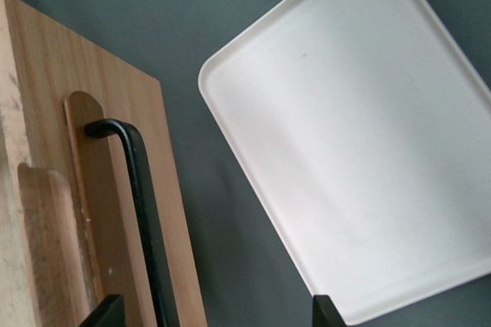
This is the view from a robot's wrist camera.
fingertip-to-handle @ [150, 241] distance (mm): 47
